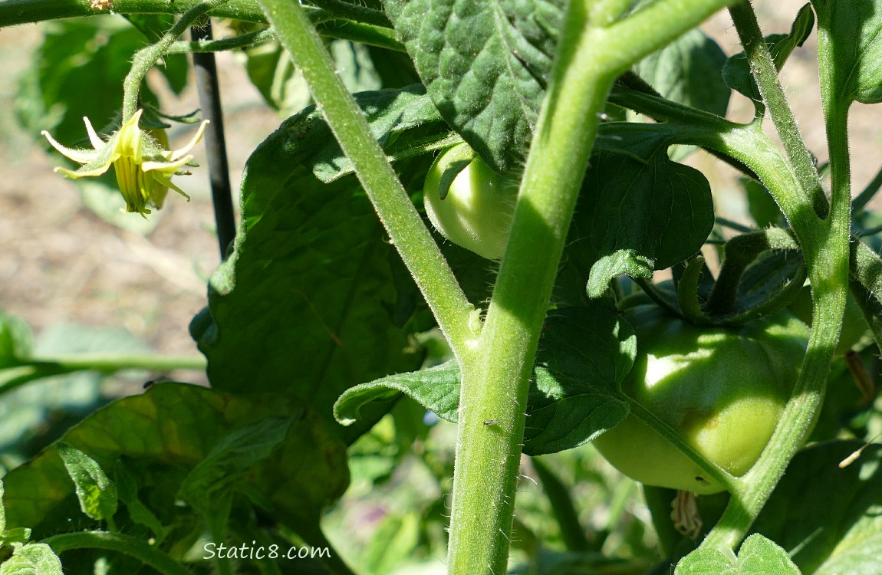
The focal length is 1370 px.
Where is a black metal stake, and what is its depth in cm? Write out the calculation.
Location: (215, 139)
Endpoints: (202, 25), (225, 257)
Span in the image = √((225 - 202)² + (257 - 25)²) = 233 px
True span ≈ 7.3 cm
Depth = focal length × true span / span in the image = 1370 × 7.3 / 233 = 42.9 cm
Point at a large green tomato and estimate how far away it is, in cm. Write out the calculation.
Location: (703, 395)
Endpoints: (617, 468), (797, 319)
Span in the image = √((797 - 617)² + (468 - 319)²) = 234 px
True span ≈ 6.2 cm
Depth = focal length × true span / span in the image = 1370 × 6.2 / 234 = 36.3 cm
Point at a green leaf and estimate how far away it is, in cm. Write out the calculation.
Location: (312, 266)
Endpoints: (281, 388), (360, 94)
Span in the image = √((360 - 281)² + (388 - 94)²) = 304 px
True span ≈ 9.2 cm
Depth = focal length × true span / span in the image = 1370 × 9.2 / 304 = 41.5 cm
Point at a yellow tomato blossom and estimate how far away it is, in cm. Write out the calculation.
Location: (131, 163)
Endpoints: (43, 135), (189, 172)
Span in the image = √((189 - 43)² + (172 - 135)²) = 151 px
True span ≈ 3.6 cm
Depth = focal length × true span / span in the image = 1370 × 3.6 / 151 = 32.7 cm
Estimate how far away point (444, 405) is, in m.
0.318
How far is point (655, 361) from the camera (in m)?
0.366
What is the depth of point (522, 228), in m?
0.287
